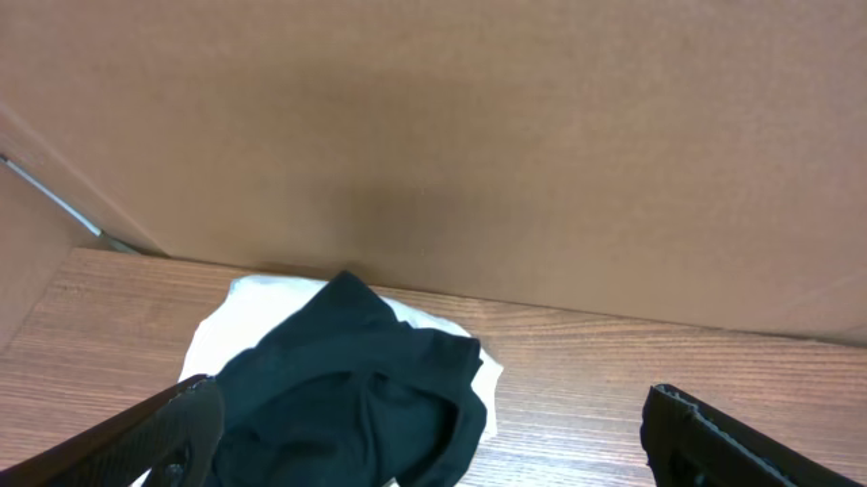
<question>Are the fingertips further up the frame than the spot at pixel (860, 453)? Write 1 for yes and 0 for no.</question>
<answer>1</answer>
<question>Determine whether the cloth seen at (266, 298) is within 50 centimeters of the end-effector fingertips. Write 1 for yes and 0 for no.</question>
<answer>1</answer>
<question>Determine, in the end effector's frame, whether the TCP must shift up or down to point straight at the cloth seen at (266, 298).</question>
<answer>down</answer>
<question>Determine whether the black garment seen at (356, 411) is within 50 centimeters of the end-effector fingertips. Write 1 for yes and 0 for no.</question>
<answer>1</answer>
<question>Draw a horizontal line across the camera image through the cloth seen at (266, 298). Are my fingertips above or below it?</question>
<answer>below</answer>
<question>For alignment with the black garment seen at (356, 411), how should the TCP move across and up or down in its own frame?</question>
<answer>left by 5.8 centimeters; down by 18.7 centimeters</answer>
